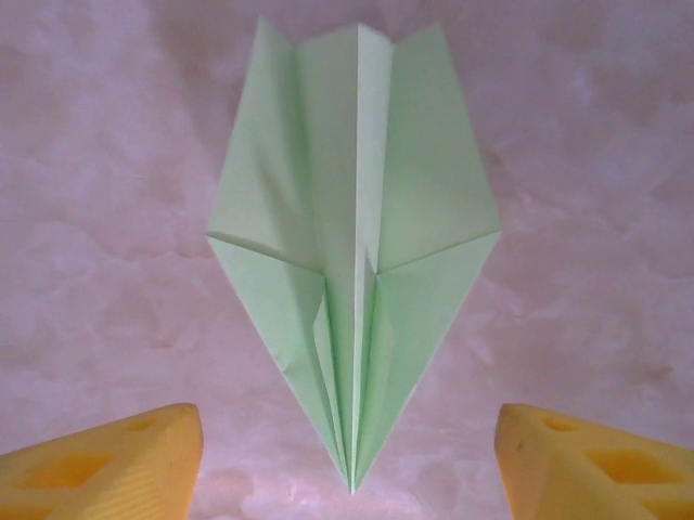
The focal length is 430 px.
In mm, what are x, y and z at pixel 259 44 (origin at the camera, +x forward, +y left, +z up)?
(193, 40, 100)

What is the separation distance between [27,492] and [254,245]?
0.14 meters

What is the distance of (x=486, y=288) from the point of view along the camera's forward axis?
0.653ft

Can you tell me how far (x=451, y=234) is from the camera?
197 millimetres

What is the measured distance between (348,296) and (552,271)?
0.10 metres

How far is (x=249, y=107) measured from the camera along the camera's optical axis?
194 millimetres

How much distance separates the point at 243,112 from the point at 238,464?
16.5 centimetres

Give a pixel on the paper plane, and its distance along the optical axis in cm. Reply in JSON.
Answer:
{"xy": [356, 260], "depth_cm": 18.4}

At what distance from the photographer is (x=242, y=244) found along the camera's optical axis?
0.641ft

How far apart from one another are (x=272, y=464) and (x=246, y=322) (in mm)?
69

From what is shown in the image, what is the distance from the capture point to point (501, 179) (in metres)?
0.20

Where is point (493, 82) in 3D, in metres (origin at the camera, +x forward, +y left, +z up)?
(0.194, -0.067, 0.083)

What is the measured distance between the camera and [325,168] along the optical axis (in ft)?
0.62

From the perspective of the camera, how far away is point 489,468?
8.00 inches

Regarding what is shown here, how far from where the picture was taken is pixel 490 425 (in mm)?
202
